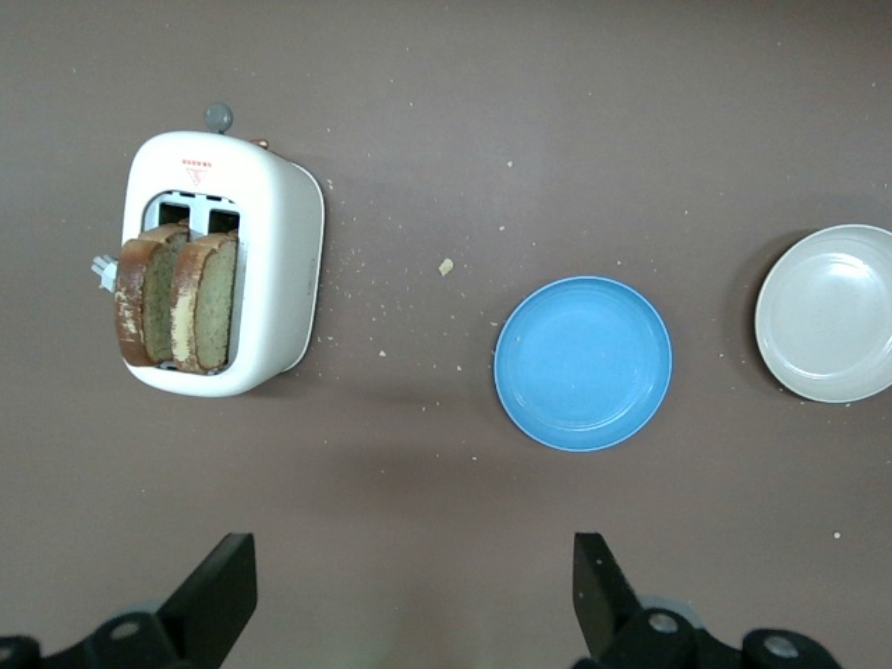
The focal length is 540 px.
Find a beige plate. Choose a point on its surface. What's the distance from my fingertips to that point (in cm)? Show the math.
Where the fingertips would meet: pixel (416, 544), depth ≈ 16.4 cm
Beige plate: pixel (829, 314), depth ≈ 60.8 cm
Forward = object depth - fingertip depth = 60.8 - 16.4 = 44.4 cm
Right of the fingertips ≈ 44.1 cm
Down from the fingertips ≈ -9.2 cm
Straight-line distance = sqrt(forward^2 + right^2 + down^2) = sqrt(44.4^2 + 44.1^2 + (-9.2)^2) = 63.3 cm
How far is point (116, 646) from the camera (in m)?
0.10
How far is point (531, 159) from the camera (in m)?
0.59
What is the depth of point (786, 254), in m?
0.58
